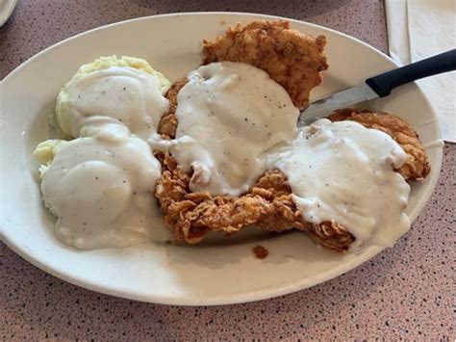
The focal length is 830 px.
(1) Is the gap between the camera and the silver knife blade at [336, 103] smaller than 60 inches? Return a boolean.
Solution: true
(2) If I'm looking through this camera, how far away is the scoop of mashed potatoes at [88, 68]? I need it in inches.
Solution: 22.9 inches
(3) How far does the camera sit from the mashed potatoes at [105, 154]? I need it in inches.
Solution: 20.8 inches
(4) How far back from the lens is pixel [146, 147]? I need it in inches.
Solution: 21.5 inches
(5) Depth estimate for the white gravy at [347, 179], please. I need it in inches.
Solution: 20.4 inches
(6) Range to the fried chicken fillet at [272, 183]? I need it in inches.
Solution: 21.1 inches
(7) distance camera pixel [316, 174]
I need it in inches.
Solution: 20.7 inches
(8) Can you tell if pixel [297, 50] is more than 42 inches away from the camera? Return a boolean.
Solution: false
